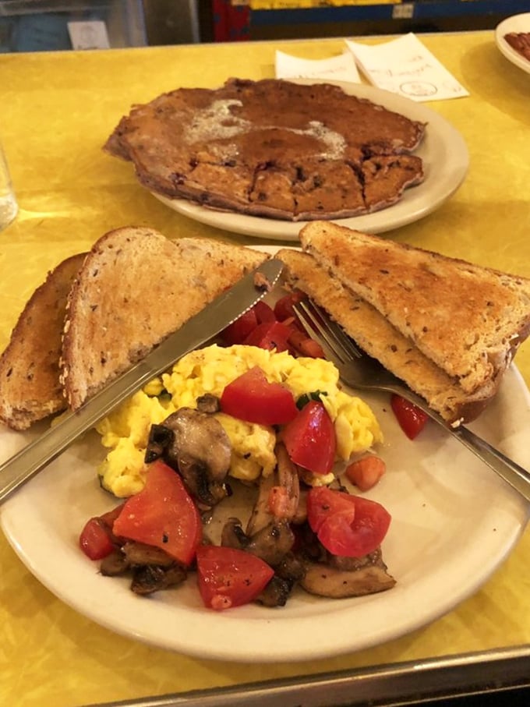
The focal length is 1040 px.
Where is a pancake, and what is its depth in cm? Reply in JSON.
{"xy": [273, 149], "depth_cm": 67.9}
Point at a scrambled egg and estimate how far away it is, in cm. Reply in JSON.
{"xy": [239, 433], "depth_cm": 46.4}
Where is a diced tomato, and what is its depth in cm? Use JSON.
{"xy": [162, 515], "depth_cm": 44.0}
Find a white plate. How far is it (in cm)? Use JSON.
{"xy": [406, 210], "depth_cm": 62.9}
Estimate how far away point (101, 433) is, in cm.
48.5
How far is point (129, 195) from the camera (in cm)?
68.2
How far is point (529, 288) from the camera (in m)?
0.55
